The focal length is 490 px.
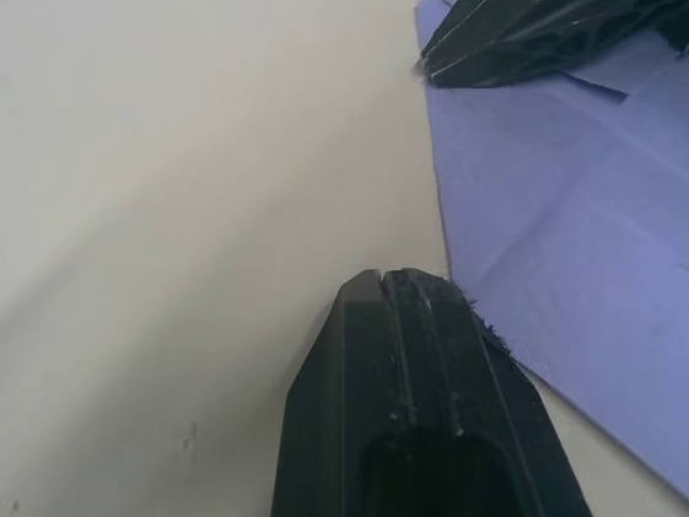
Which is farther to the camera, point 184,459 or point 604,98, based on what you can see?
point 604,98

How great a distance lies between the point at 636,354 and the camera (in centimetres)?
8.3

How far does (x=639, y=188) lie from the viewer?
3.98 inches

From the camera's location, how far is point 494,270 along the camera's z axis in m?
0.094

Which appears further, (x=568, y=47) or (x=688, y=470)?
(x=568, y=47)

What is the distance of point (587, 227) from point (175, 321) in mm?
83

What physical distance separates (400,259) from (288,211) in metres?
0.026

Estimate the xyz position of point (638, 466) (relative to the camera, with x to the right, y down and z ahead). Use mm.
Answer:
(46, 33, 75)

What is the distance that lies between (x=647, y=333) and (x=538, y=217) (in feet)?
0.096

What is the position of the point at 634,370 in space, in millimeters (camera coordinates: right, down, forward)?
(50, 19, 82)

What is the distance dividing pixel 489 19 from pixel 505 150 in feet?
0.098

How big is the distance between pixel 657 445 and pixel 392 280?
5.0 centimetres

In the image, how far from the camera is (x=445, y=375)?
6.1cm

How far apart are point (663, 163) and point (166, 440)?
115mm

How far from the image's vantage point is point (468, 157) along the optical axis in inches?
4.23

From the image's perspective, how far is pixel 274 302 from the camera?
0.307 feet

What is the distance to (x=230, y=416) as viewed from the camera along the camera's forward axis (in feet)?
0.273

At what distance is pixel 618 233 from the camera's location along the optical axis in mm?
95

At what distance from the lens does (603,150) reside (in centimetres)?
10.6

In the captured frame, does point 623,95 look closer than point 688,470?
No

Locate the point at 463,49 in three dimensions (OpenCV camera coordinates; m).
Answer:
(0.027, -0.048, 0.108)
